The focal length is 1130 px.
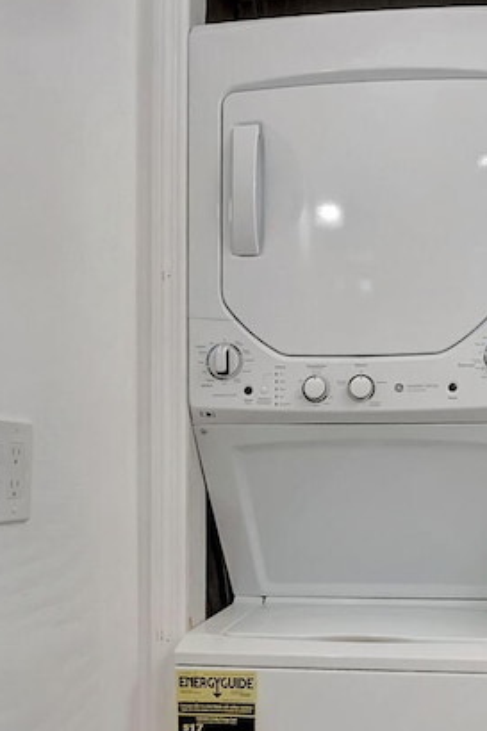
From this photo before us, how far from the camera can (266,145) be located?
6.67ft

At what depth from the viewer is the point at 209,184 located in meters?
2.05

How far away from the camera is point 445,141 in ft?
6.44

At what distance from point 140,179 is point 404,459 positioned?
0.69 metres

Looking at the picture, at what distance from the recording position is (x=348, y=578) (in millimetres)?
2137

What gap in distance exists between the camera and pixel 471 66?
1.96 m

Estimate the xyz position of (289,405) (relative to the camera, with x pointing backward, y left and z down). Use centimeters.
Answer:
(-198, -8, 7)

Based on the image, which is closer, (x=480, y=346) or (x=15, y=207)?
(x=15, y=207)

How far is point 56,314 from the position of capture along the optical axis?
5.17 feet

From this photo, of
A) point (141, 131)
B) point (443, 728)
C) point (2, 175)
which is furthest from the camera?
point (141, 131)

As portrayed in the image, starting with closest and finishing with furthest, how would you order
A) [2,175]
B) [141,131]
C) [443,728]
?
[2,175]
[443,728]
[141,131]

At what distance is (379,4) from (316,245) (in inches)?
30.2

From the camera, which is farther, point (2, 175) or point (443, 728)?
point (443, 728)

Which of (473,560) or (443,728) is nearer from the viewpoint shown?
(443,728)

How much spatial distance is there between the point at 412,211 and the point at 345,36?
335 mm

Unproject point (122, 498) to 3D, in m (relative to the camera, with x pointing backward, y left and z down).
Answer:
(-1.88, 0.20, 0.22)

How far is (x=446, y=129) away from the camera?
196 cm

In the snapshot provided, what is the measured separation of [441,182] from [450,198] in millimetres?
32

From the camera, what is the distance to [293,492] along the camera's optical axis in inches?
82.7

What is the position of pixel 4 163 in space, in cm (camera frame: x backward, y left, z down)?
(-139, 29, -25)

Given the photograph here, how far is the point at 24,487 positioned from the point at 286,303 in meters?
0.73

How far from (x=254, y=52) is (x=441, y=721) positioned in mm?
1194

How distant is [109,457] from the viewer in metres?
1.82
